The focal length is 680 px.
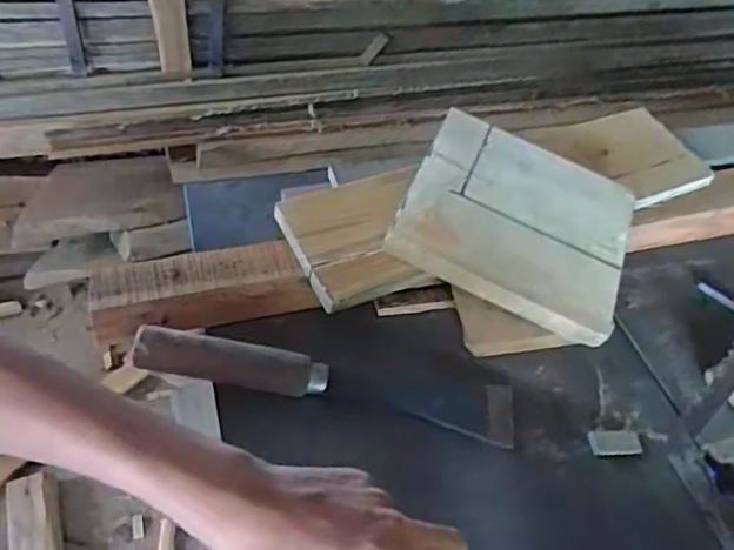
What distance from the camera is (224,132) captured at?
142.9 centimetres

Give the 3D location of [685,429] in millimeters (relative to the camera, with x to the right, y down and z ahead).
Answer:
(226, 110, 481)

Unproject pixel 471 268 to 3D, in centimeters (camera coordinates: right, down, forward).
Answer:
(7.7, -0.5, 49.8)

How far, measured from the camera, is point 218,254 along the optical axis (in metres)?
0.53

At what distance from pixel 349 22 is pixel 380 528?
1.35 m

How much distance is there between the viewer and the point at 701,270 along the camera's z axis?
0.60 meters

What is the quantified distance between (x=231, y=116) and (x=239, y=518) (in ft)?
4.08

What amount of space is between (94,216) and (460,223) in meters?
1.10

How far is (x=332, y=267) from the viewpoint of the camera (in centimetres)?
50.9

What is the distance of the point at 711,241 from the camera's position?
62.3 cm

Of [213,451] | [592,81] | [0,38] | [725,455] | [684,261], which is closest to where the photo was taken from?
[213,451]

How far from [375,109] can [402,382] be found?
3.620 feet

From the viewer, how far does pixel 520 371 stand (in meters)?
0.50

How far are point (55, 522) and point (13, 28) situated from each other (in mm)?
983

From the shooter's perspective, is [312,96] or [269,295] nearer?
[269,295]

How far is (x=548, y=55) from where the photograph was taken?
1525 millimetres

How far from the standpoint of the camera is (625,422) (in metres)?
0.48

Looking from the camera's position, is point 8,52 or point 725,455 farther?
point 8,52

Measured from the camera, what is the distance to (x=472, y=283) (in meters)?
0.51

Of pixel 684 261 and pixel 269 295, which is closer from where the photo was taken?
pixel 269 295

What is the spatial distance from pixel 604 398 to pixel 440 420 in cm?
12.6

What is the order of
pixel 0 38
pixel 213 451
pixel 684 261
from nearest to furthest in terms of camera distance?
pixel 213 451 → pixel 684 261 → pixel 0 38

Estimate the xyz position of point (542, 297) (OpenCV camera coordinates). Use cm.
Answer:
(12.9, 1.7, 49.7)
